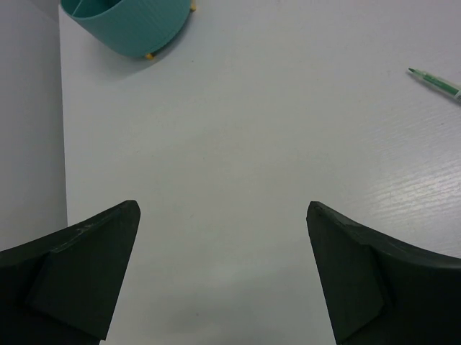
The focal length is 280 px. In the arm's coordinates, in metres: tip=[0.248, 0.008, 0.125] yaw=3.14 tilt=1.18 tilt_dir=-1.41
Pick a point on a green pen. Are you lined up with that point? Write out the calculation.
Green pen: pixel (447, 90)
Where the gripper would land, going straight down: (277, 226)
Error right in the image ≈ 0.156 m
Error up in the image ≈ 0.111 m
Image right, in the arm's axes = (cos(yaw), sin(yaw)) = (cos(3.14), sin(3.14)) = (-1.000, 0.002)
Image up, in the arm's axes = (-sin(yaw), cos(yaw)) = (-0.002, -1.000)
Move = error right × image right + error up × image up = 0.156 × (-1.000, 0.002) + 0.111 × (-0.002, -1.000) = (-0.156, -0.111) m
New position = tip + move = (0.248, 0.008) + (-0.156, -0.111) = (0.092, -0.103) m
Length of the move = √((-0.156)² + (-0.111)²) = 0.191 m
Lined up (within 0.02 m)? 0.191 ≥ 0.02, so no
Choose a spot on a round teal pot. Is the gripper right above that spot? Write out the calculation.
Round teal pot: pixel (135, 28)
Where the gripper would land, going straight down: (277, 226)
Error right in the image ≈ -0.145 m
Error up in the image ≈ 0.230 m
Image right, in the arm's axes = (cos(yaw), sin(yaw)) = (cos(3.14), sin(3.14)) = (-1.000, 0.002)
Image up, in the arm's axes = (-sin(yaw), cos(yaw)) = (-0.002, -1.000)
Move = error right × image right + error up × image up = -0.145 × (-1.000, 0.002) + 0.230 × (-0.002, -1.000) = (0.145, -0.230) m
New position = tip + move = (0.248, 0.008) + (0.145, -0.230) = (0.393, -0.222) m
Length of the move = √(0.145² + (-0.230)²) = 0.272 m
Lined up (within 0.02 m)? 0.272 ≥ 0.02, so no
